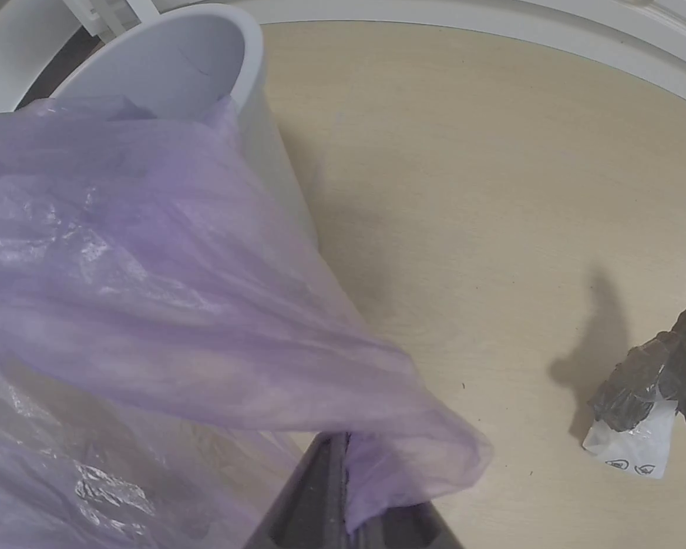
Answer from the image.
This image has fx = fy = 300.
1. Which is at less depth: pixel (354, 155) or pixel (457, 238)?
pixel (457, 238)
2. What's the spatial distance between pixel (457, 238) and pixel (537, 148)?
18.5 centimetres
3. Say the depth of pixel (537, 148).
34.7 centimetres
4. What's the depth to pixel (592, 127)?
34.4 centimetres
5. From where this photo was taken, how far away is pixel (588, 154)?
33.3 centimetres
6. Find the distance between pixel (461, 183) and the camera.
34.8 centimetres
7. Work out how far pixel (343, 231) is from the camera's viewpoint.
35.2 centimetres
